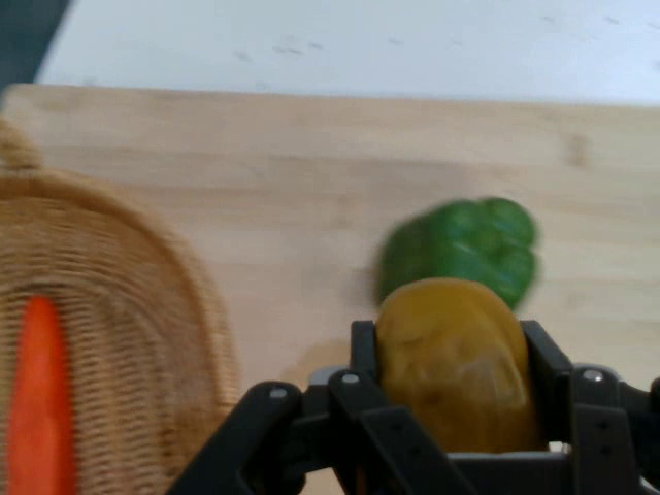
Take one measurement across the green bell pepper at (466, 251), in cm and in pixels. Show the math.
Actual span ≈ 8.4 cm
Endpoints: (380, 248), (535, 254)
Apparent span = sqrt((535 - 380)^2 + (254 - 248)^2) = 155 px
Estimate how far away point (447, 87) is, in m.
0.417
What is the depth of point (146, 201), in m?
0.396
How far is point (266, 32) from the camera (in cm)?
44.5
